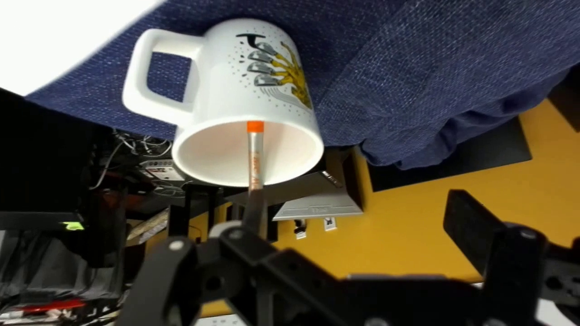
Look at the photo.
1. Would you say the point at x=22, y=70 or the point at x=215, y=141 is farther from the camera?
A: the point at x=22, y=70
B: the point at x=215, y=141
A
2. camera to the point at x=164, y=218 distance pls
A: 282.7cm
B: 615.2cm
A
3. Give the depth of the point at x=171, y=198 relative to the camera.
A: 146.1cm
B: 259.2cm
B
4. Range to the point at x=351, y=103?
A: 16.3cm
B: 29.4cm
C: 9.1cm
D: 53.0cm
B
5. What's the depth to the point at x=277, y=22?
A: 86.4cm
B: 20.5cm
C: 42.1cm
B
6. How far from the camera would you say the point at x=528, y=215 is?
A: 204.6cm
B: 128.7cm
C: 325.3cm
B
